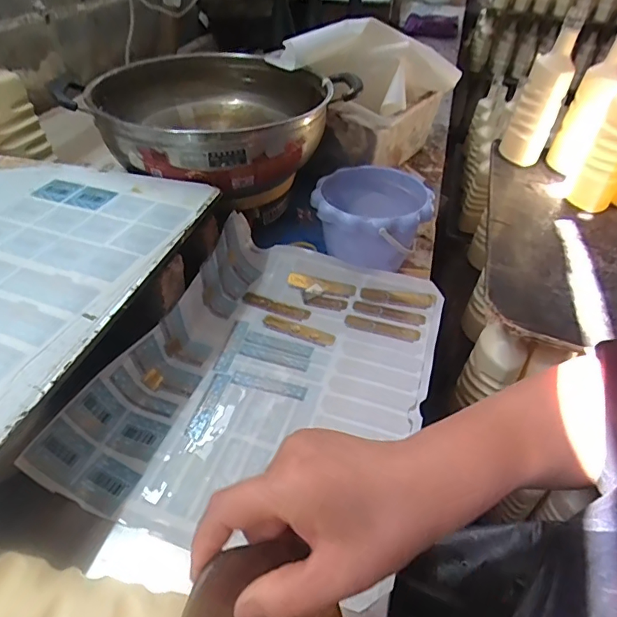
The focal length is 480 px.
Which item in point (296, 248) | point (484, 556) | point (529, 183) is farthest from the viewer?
point (529, 183)

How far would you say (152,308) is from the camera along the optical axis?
0.495m

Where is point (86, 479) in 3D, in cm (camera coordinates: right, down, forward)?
(-20.2, 15.5, 43.5)

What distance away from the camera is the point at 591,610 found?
0.217 m

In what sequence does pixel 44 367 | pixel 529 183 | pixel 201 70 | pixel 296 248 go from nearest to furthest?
pixel 44 367 → pixel 296 248 → pixel 201 70 → pixel 529 183

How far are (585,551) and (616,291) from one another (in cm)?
52.8

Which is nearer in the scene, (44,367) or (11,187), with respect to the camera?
(44,367)

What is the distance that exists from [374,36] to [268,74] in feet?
0.578

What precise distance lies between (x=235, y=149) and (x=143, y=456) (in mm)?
354

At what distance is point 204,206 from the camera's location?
54.6 centimetres

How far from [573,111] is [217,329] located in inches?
32.92

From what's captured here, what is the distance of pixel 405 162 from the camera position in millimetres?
954

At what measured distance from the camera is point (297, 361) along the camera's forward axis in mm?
554

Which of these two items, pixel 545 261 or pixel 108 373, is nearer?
pixel 108 373

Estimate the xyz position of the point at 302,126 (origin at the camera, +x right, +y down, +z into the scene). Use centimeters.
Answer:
(-0.8, -22.9, 60.0)

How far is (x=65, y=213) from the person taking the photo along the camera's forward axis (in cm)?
53.5

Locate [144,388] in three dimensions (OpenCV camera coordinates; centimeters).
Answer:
(-17.5, 8.5, 50.9)

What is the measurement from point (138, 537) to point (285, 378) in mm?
210

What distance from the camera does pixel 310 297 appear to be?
2.095ft

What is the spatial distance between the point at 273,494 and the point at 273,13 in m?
1.331

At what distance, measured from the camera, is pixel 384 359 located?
1.827ft

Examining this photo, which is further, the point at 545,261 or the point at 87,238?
the point at 545,261

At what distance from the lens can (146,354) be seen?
1.668ft
